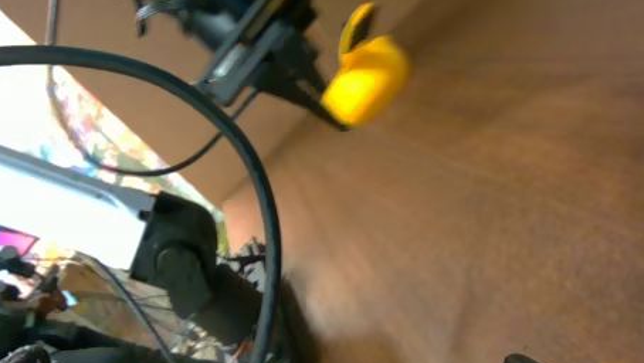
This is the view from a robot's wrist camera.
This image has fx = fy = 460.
> How far does the spot at pixel [595, 26] sit from the spot at pixel [488, 0]?
Options: 26.2 cm | 36.9 cm
26.2 cm
> Report the point-to-point distance between the spot at pixel [595, 312] and the spot at pixel [359, 162].
Options: 37.5 cm | 237.6 cm | 69.4 cm | 128.4 cm
37.5 cm
> I'm wondering how far the spot at pixel [197, 121] is from the spot at pixel [622, 271].
Options: 130.3 cm | 80.0 cm | 212.2 cm
80.0 cm
> Determine whether the spot at pixel [622, 271] is located at a distance greater than 50 cm from the camera.
Options: No | Yes
No
> Can you tell how far the spot at pixel [595, 312] is from the camera?
Options: 25.3 cm | 49.4 cm
25.3 cm
> Compute the depth of the spot at pixel [197, 121] in camera coordinates.
Options: 92.3 cm | 154.5 cm
92.3 cm
> Given the spot at pixel [488, 0] and the spot at pixel [558, 63], return the one farther from the camera.
Options: the spot at pixel [488, 0] | the spot at pixel [558, 63]
the spot at pixel [488, 0]
